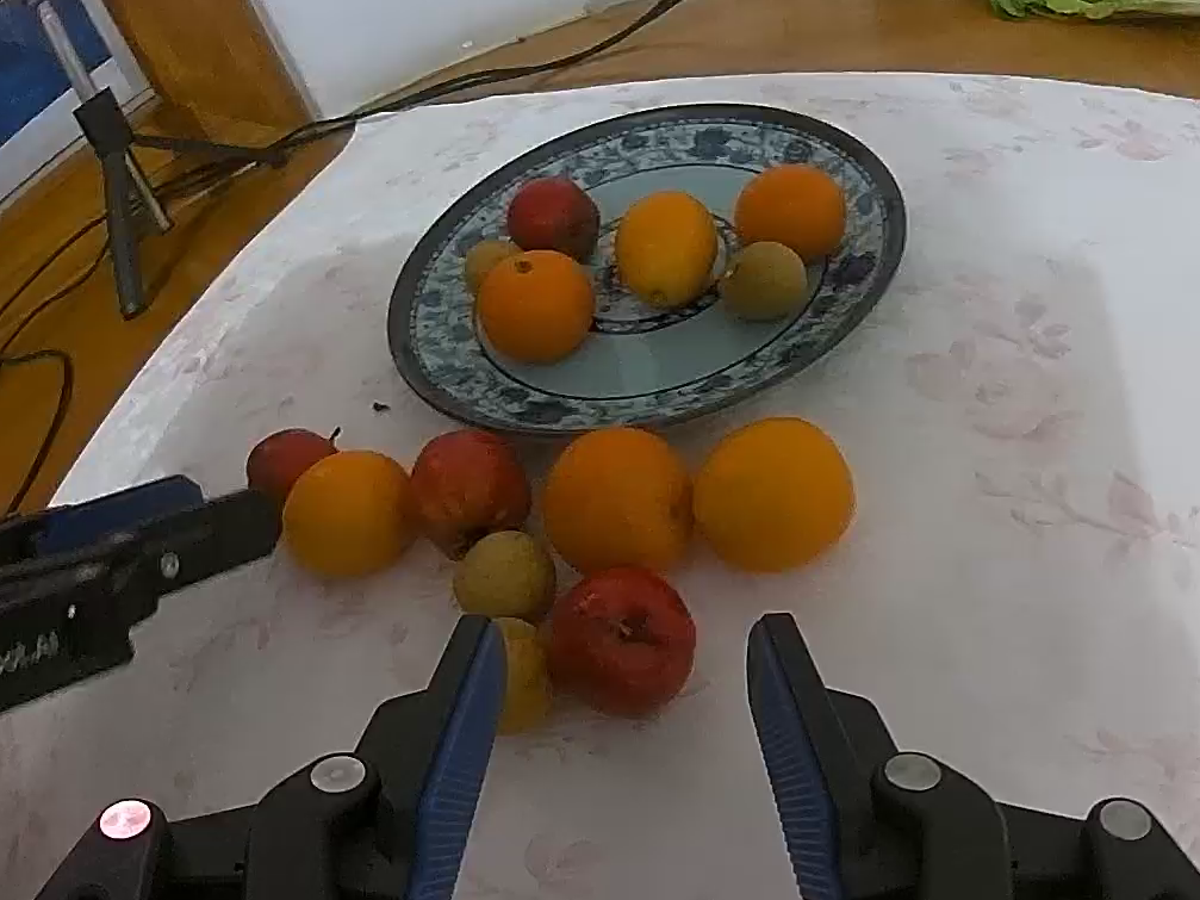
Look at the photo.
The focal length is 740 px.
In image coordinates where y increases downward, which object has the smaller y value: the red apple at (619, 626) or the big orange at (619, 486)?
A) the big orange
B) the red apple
A
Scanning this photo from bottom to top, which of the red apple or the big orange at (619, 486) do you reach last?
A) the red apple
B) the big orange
B
